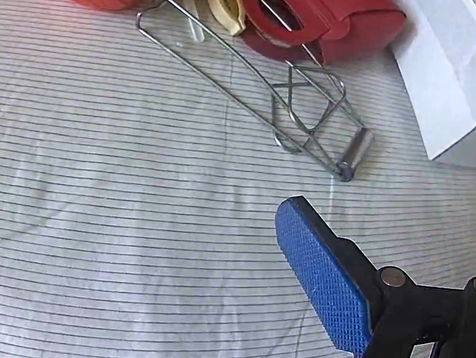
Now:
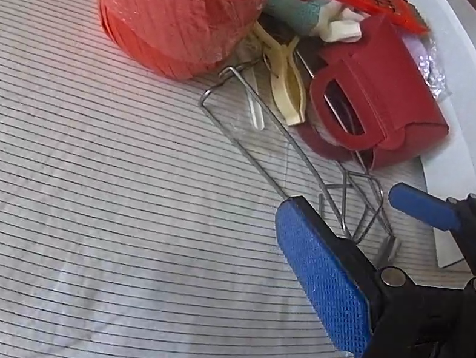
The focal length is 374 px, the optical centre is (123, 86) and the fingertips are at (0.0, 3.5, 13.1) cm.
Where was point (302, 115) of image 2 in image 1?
[242, 23]
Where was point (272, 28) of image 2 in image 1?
out of view
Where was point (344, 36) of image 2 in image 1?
out of view
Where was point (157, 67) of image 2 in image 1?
[92, 2]
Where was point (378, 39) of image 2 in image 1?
out of view
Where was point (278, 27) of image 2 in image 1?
out of view
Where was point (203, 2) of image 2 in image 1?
out of view
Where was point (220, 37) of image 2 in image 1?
out of view
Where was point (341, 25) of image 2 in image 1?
out of view
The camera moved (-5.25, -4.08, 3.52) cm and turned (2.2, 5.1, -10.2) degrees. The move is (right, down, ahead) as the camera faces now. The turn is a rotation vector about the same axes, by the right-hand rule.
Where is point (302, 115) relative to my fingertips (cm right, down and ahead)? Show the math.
Same point in image 1: (242, 23)
Lens distortion: too large to triangulate
Estimated depth ≈ 22.9 cm
Right of the camera ≈ 12.0 cm
Down from the camera ≈ 1.9 cm
Offset = (right, down, depth) − fingertips = (12.0, 1.9, 22.9) − (0.0, 3.5, 13.1) = (12.0, -1.6, 9.8) cm
Is that point where the fingertips would close? no
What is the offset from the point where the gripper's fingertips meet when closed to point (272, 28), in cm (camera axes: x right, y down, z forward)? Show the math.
Same point in image 1: out of view, so can't triangulate
Estimated depth ≈ 26.2 cm
Right of the camera ≈ 11.1 cm
Down from the camera ≈ -4.4 cm
Offset = (right, down, depth) − fingertips = (11.1, -4.4, 26.2) − (0.0, 3.5, 13.1) = (11.1, -7.9, 13.1) cm
Is that point where the fingertips would close? no
